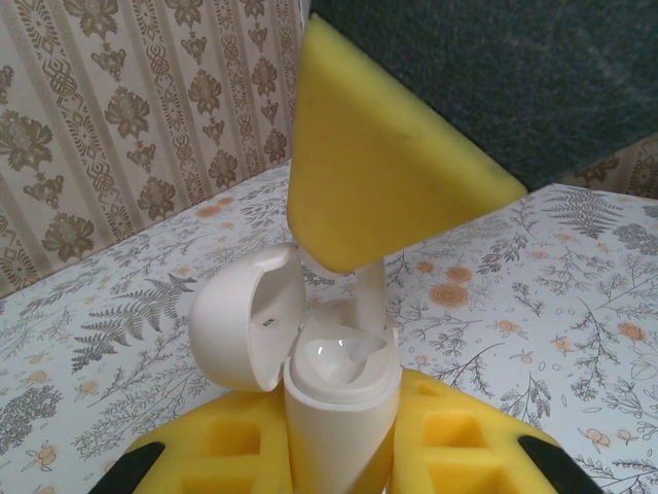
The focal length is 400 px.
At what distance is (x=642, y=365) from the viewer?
32.6cm

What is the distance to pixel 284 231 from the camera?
1.866 ft

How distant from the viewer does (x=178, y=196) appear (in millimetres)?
686

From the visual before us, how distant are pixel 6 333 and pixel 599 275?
0.64m

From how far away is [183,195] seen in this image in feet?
2.27

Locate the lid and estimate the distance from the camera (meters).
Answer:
(245, 331), 0.060 meters

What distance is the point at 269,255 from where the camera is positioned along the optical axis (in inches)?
2.92

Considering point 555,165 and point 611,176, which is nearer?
point 555,165

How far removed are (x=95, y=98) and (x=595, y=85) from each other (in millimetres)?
641

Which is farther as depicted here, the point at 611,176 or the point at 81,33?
the point at 611,176

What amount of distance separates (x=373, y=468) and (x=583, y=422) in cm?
29.7

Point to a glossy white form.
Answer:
(334,360)

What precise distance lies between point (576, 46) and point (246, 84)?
77.3 cm

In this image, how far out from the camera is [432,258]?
1.577 feet

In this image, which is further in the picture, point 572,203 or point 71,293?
point 572,203

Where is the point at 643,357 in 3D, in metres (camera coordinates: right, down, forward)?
(0.261, 0.092, 0.333)

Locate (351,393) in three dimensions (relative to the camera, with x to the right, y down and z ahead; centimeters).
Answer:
(0.3, 2.2, 6.1)

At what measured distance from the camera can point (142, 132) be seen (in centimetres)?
60.8

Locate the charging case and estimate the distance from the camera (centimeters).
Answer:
(339, 407), 6.1 centimeters

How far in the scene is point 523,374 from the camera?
1.077 feet
